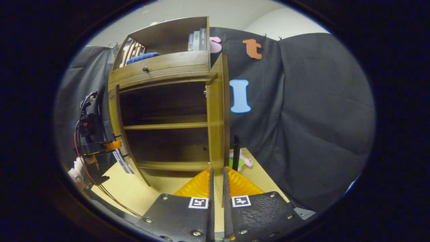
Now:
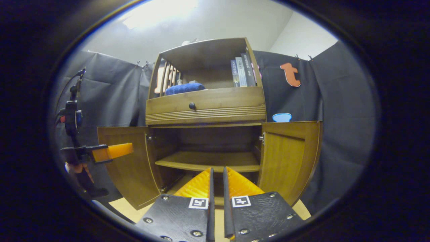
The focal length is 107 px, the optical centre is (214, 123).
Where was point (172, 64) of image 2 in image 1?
[138, 41]
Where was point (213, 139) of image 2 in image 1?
[169, 105]
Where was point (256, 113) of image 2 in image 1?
[200, 70]
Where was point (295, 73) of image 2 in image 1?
[258, 48]
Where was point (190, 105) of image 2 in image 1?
[143, 69]
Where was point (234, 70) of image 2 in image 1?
[190, 41]
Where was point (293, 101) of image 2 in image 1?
[251, 71]
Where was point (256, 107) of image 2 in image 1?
[200, 65]
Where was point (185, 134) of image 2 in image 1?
[144, 103]
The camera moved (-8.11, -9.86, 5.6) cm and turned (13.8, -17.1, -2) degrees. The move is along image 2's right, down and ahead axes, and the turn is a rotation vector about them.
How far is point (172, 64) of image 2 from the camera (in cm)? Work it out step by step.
In image 1: (138, 41)
Lens distortion: too large to triangulate
Depth by eye: about 68.5 cm
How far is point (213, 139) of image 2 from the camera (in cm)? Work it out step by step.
In image 1: (169, 105)
Lens distortion: too large to triangulate
Depth by eye: about 69.5 cm
